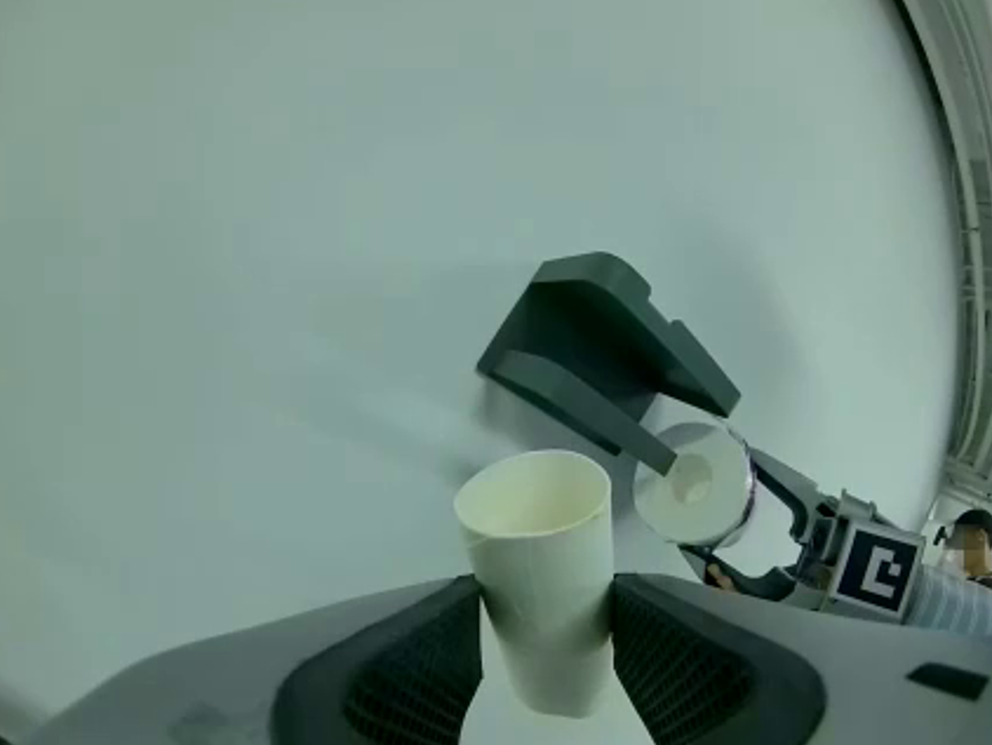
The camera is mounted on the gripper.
What gripper opening do I need for the bare cardboard core? I'd put it at 9.6 cm.
What depth does the camera see the bare cardboard core at? Around 26.2 cm.
